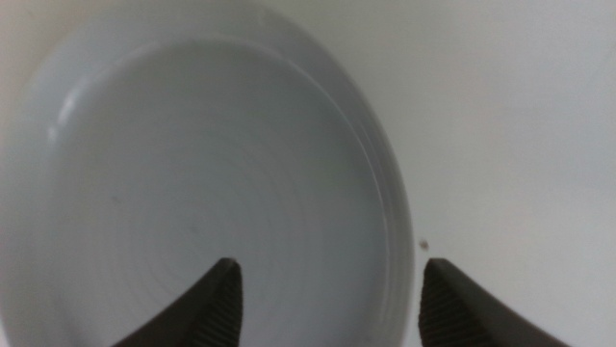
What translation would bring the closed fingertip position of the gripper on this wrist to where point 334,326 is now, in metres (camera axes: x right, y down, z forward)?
(0.004, 0.028, 0.050)

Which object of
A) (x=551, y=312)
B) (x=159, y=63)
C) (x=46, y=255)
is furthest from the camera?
(x=46, y=255)

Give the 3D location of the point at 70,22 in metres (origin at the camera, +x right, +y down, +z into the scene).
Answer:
(-0.110, -0.070, 0.203)

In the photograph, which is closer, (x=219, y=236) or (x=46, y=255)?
(x=219, y=236)

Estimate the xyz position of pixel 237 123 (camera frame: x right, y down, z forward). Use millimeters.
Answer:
(-28, -19, 172)

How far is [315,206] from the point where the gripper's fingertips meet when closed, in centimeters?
4.8

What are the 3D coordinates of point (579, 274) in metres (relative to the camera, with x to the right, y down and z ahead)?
(0.094, 0.035, 0.151)

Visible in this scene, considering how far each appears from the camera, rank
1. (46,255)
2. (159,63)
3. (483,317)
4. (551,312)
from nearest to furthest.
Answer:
(483,317) < (551,312) < (159,63) < (46,255)

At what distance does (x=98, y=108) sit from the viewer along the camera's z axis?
19.4cm

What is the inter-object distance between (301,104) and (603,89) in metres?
0.106

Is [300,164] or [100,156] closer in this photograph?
[300,164]

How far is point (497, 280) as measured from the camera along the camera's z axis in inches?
6.28

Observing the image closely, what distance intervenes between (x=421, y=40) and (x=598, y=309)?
0.374ft

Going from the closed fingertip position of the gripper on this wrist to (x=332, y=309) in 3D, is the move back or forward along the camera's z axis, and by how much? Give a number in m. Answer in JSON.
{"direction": "forward", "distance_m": 0.048}

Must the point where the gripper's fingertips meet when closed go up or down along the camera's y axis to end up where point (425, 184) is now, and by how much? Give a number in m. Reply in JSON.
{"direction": "up", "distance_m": 0.027}

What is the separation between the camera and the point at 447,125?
0.165 metres

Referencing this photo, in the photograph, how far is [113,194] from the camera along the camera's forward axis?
0.191 meters

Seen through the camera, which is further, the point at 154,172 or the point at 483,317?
the point at 154,172

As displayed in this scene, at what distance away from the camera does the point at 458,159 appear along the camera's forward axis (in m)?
0.164

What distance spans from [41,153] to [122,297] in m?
0.079

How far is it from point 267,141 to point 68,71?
10.8 cm

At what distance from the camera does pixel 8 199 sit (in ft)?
0.673

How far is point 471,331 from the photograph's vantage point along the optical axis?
86mm

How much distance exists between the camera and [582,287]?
0.493ft

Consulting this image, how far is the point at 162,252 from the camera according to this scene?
185mm

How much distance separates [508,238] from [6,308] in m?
0.219

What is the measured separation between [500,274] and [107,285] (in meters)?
0.162
